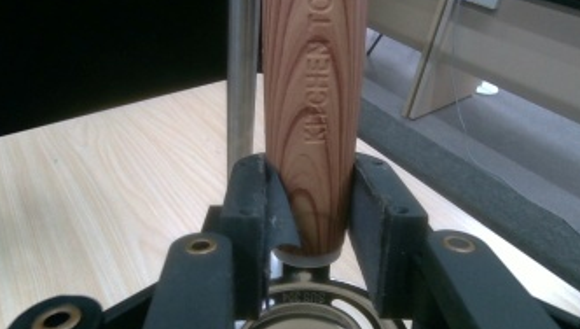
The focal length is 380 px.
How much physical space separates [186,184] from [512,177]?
1502 mm

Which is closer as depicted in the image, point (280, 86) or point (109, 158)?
point (280, 86)

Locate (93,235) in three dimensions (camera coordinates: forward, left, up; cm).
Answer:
(40.0, 21.3, -7.7)

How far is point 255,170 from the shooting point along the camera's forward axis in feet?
0.31

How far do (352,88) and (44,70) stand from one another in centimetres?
66.6

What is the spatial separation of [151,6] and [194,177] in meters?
0.34

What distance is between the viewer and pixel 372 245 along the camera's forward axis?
8.2 centimetres

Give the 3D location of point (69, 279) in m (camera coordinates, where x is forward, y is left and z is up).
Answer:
(0.359, 0.215, -0.112)

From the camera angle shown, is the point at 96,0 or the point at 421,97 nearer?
the point at 96,0

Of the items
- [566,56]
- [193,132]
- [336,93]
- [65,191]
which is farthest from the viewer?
[566,56]

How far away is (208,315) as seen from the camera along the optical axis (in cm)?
5.4

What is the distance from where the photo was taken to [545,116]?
77.89 inches

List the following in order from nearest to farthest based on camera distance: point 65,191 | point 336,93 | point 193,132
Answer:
point 336,93, point 65,191, point 193,132

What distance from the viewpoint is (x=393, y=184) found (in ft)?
0.28

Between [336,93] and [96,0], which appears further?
[96,0]

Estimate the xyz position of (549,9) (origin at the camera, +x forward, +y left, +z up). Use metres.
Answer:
(1.265, -0.847, 0.506)

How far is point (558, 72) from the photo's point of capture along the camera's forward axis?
1314mm

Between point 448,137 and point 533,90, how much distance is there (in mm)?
410

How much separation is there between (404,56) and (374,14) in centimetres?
64.8

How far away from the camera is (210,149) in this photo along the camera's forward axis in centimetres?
52.8

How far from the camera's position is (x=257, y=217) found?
0.245 ft

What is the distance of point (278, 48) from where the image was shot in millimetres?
87

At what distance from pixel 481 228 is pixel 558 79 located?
1.15m
